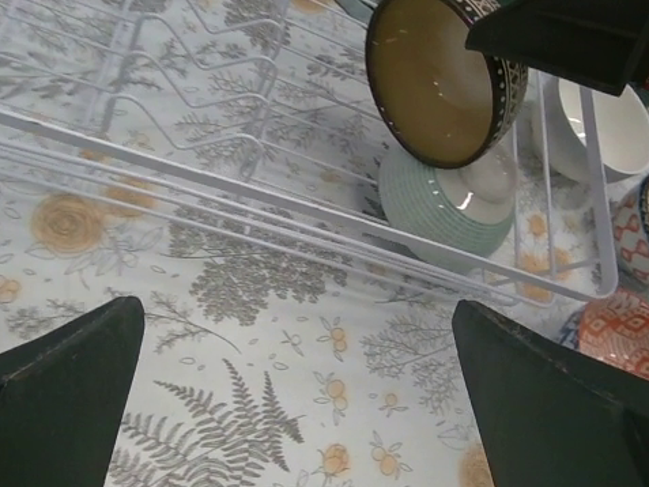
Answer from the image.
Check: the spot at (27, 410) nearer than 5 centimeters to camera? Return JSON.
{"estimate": false}
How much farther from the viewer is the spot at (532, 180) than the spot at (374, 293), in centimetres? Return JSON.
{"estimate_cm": 11.8}
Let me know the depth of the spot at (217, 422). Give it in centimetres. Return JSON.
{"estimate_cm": 31.3}
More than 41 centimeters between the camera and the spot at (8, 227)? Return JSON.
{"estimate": false}
